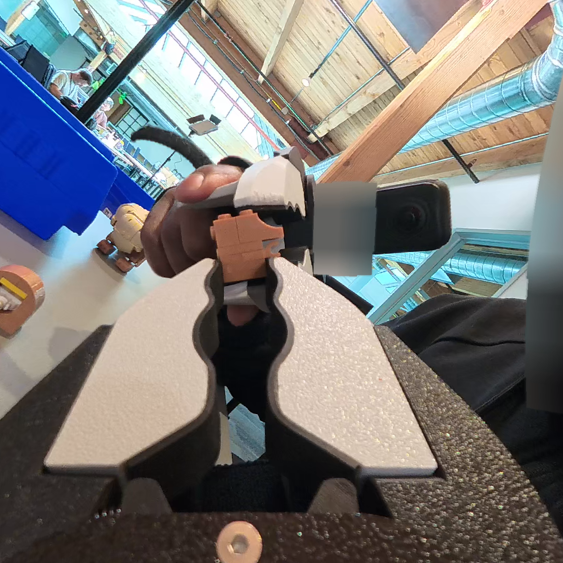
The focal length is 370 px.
Out of point (230, 478) and the brown arch-shaped brick model located at (3, 298), which one is the farther away? Tell me briefly. -> Point (230, 478) is farther.
what depth is point (274, 184) at
(Unit: millimeters) Tell me briefly. -> Its depth is about 151mm.
How far is point (403, 95) from the brown arch-shaped brick model located at (3, 298)? (Unit: millimeters) Tell me briefly. -> They're about 2158mm apart.
If I'm looking through this camera, how far away is point (403, 95)? (Unit: millimeters) Tell me briefly. -> I'd estimate 1982mm.
